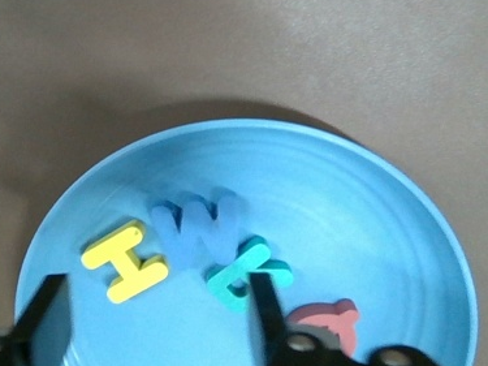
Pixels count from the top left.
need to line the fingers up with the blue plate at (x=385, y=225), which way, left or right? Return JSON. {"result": "right"}
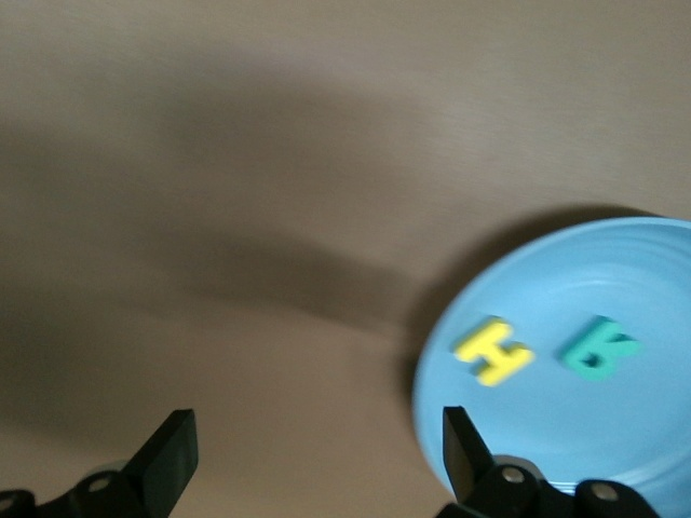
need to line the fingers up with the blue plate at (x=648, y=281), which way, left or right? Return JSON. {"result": "right"}
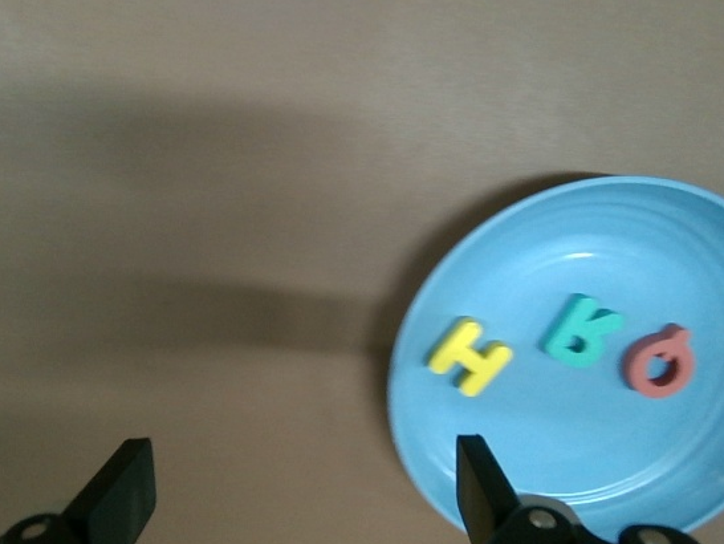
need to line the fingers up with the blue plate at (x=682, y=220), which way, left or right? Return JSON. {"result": "right"}
